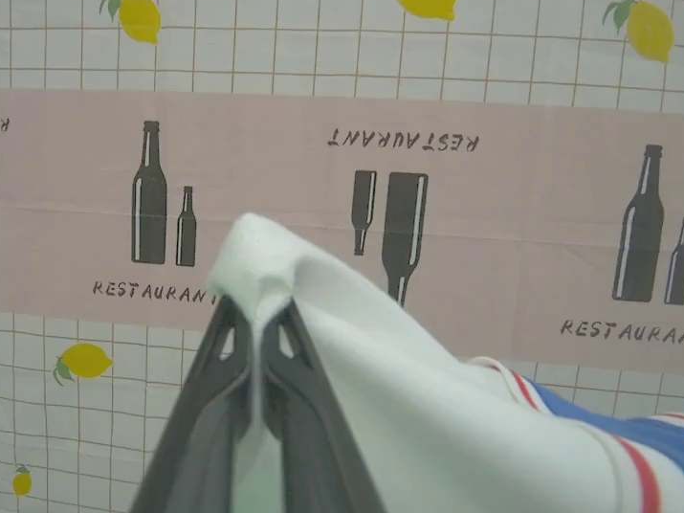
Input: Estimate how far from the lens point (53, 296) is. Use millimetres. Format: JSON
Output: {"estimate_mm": 559}
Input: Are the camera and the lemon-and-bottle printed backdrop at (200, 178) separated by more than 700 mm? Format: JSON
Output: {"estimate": false}
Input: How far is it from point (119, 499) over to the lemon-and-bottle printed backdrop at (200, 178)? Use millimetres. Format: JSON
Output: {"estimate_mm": 466}
